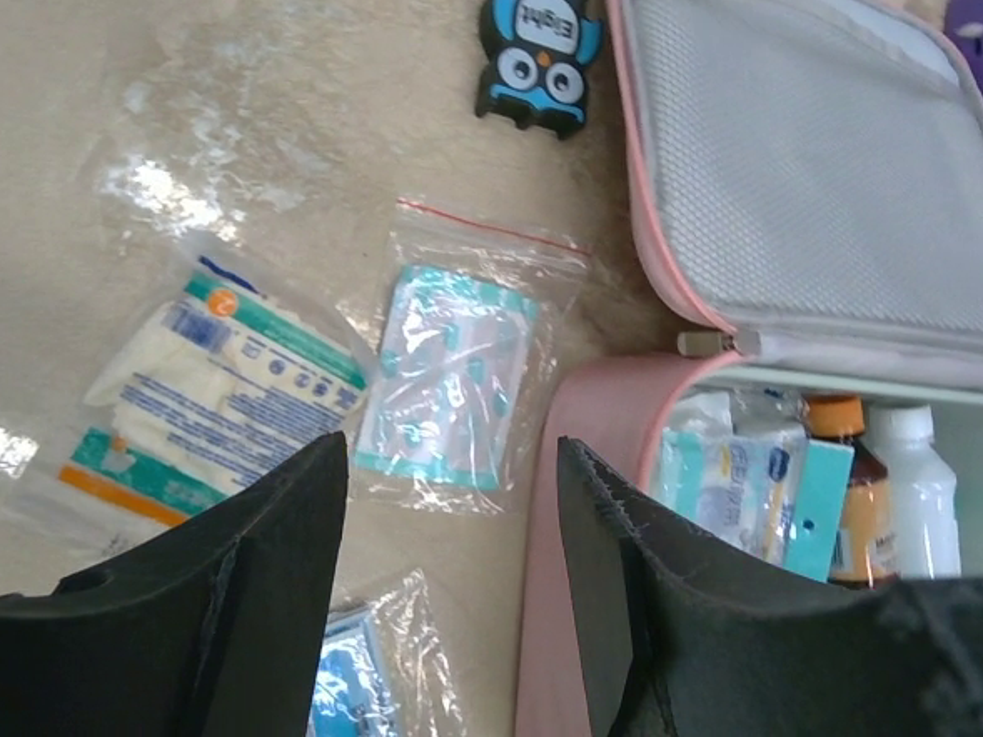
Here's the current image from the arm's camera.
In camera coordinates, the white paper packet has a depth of 24.0 cm.
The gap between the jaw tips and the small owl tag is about 20.6 cm.
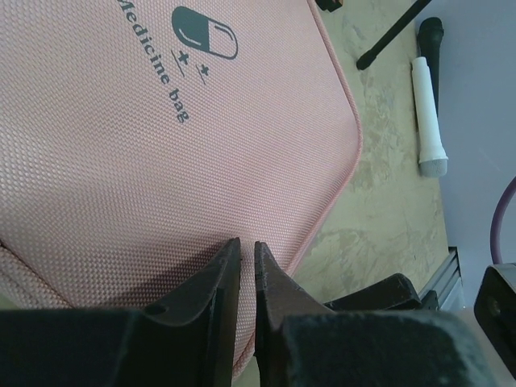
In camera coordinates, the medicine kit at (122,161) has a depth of 11.5 cm.
